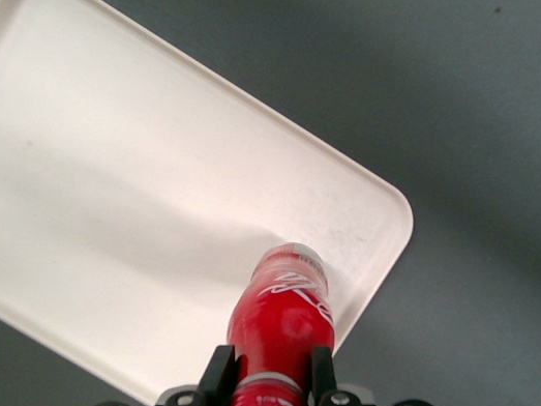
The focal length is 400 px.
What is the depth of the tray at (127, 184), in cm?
34.7
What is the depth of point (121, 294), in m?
0.345
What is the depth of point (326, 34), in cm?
33.5
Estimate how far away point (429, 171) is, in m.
0.346
